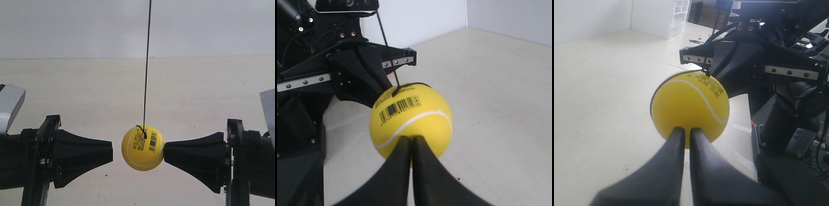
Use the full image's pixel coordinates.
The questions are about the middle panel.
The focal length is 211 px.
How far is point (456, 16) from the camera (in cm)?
87.1
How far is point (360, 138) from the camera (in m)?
0.441
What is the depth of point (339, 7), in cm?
21.5
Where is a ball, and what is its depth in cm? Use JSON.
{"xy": [411, 119], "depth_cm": 11.5}
